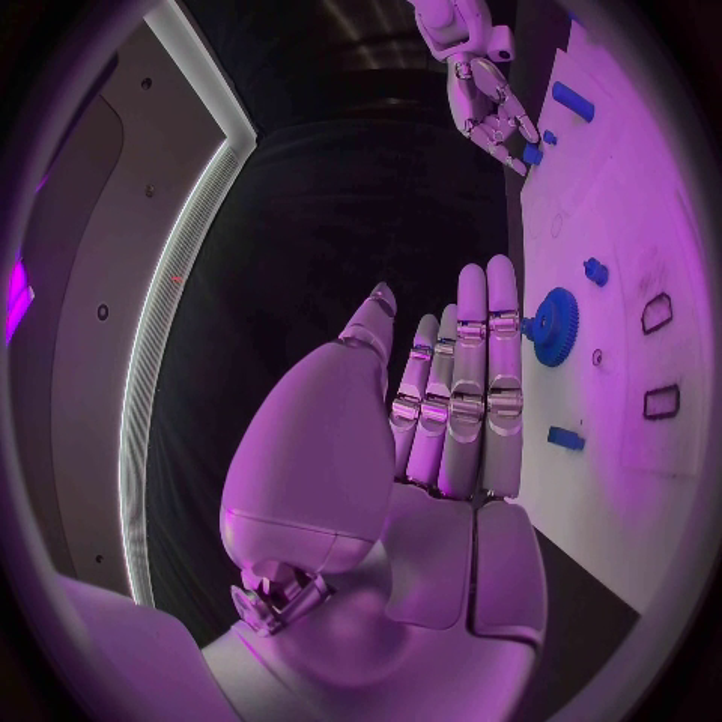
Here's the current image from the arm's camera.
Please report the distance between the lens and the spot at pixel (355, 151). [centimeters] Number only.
68.7
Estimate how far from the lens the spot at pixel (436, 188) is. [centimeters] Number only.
58.1
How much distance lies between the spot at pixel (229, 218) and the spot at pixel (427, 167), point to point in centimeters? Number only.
96.4
